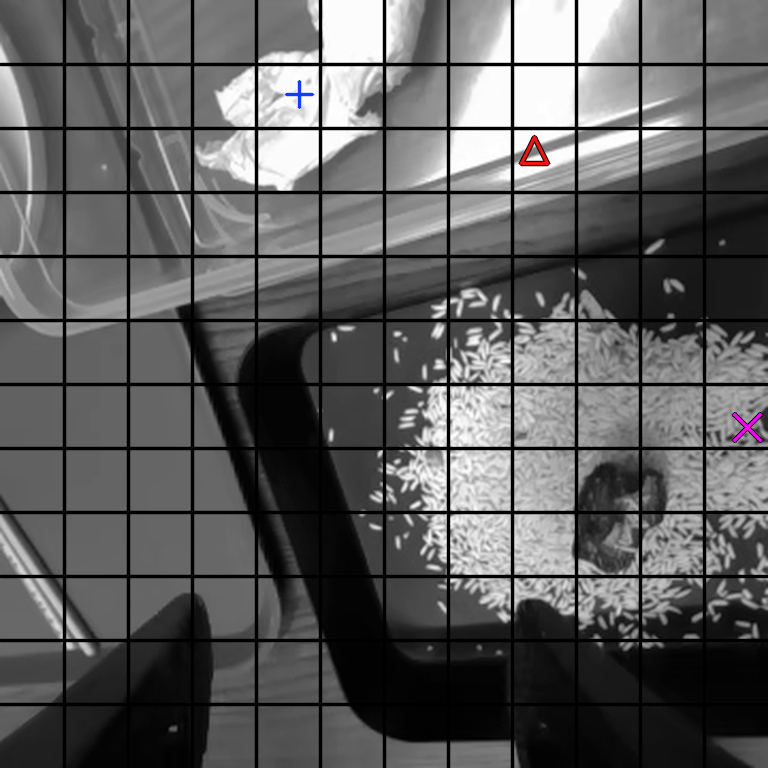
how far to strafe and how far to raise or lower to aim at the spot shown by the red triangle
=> right 6 cm / up 4 cm
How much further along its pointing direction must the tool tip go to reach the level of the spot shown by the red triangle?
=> 19 cm
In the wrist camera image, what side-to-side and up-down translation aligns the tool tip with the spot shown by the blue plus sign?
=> left 2 cm / up 6 cm
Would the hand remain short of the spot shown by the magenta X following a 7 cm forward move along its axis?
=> yes
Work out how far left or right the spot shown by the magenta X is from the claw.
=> right 14 cm
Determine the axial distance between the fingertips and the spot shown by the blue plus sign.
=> 19 cm
